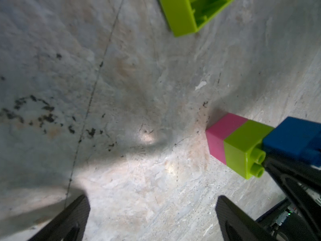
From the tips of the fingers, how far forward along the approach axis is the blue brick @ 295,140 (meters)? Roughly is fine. approx. 0.02m
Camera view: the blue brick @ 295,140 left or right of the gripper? right
